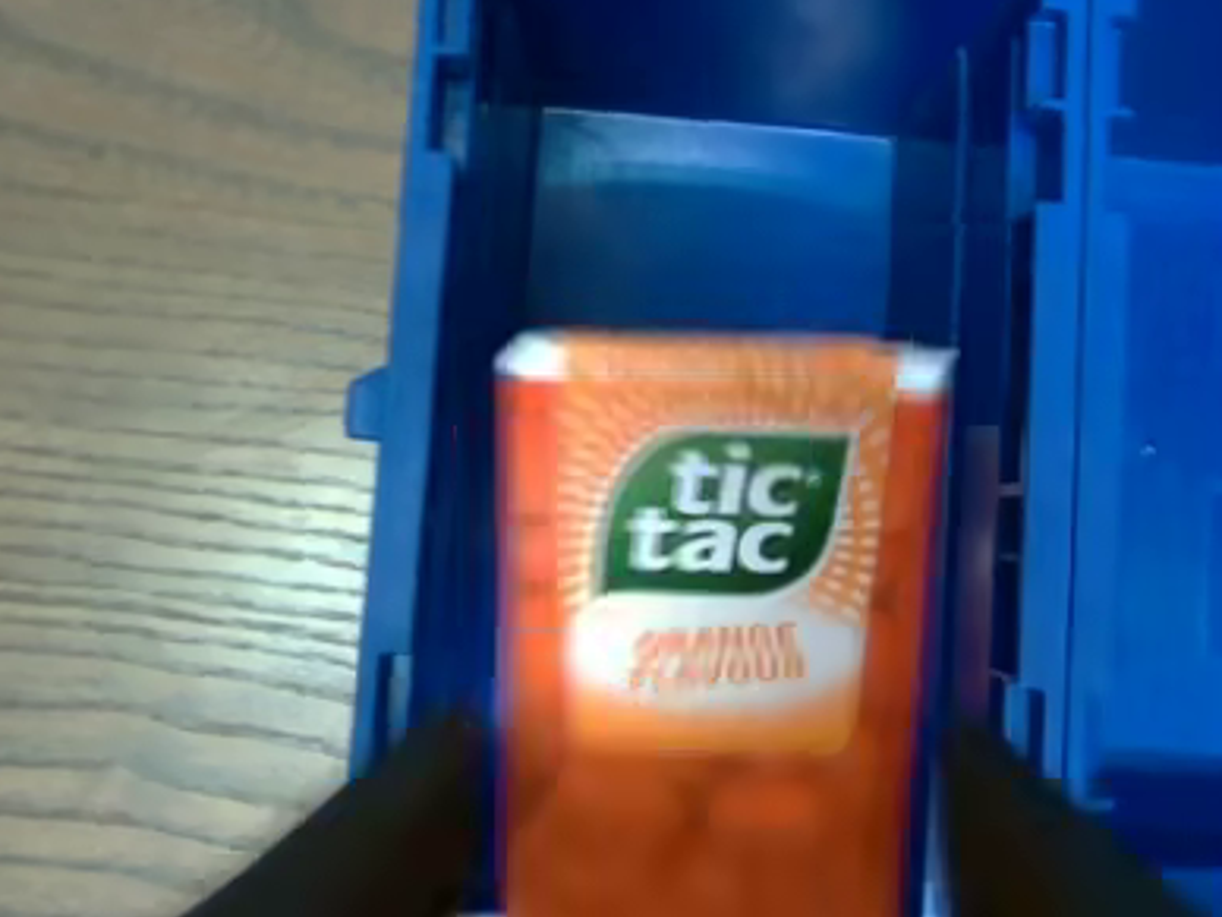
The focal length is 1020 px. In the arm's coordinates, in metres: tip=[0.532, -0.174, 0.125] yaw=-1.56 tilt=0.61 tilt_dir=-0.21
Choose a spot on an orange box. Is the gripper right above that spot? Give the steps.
Orange box: at (725, 578)
Going straight down, the gripper lands at: (688, 768)
Gap right in the image ≈ 0.001 m
Gap up in the image ≈ 0.019 m
Image right, in the arm's axes = (cos(yaw), sin(yaw)) = (cos(-1.56), sin(-1.56)) = (0.011, -1.000)
Image up, in the arm's axes = (-sin(yaw), cos(yaw)) = (1.000, 0.011)
Move = gap right · image right + gap up · image up = 0.001 · (0.011, -1.000) + 0.019 · (1.000, 0.011) = (0.019, -0.001) m
New position = tip + move = (0.532, -0.174) + (0.019, -0.001) = (0.551, -0.175) m
Length of the move = √(0.019² + (-0.001)²) = 0.019 m
Lined up (within 0.02 m)? 0.019 < 0.02, so yes
